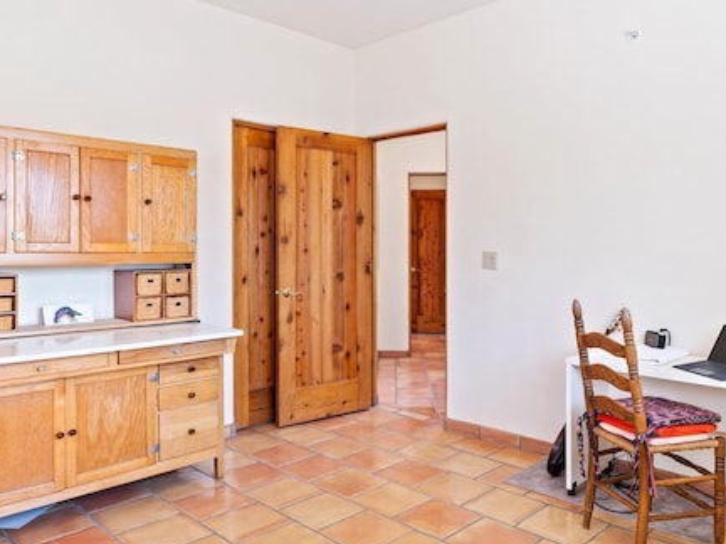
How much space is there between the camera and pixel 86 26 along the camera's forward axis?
11.7 ft

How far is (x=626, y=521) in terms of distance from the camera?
2.81 meters

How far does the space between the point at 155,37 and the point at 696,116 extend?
10.5 feet

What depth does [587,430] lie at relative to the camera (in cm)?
289

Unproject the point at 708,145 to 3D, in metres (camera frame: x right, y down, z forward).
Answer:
(1.74, -0.64, 2.91)

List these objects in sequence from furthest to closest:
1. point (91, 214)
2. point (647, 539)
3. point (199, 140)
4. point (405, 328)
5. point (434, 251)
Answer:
point (434, 251), point (405, 328), point (199, 140), point (91, 214), point (647, 539)

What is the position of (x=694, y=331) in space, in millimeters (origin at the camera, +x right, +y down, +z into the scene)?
(1698, 305, 3011)

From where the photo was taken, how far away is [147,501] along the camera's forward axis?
3.26 metres

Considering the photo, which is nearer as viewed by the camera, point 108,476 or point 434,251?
point 108,476

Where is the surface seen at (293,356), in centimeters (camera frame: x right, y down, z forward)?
(-48, 59, 443)

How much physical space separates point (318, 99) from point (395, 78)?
63 centimetres

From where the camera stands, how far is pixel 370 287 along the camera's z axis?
4.85 meters

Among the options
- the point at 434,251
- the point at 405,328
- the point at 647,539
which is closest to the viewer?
the point at 647,539

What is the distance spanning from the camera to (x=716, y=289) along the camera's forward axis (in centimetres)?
292

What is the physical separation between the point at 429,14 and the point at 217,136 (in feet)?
5.49

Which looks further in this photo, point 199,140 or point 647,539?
point 199,140

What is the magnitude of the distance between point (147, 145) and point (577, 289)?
2612mm

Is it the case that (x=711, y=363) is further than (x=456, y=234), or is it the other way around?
(x=456, y=234)

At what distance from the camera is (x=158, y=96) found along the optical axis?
3874 millimetres

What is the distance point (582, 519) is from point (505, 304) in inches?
56.3

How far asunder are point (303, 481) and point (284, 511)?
0.38 metres

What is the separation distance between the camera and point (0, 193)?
3.03 metres

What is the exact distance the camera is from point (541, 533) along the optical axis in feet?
9.01
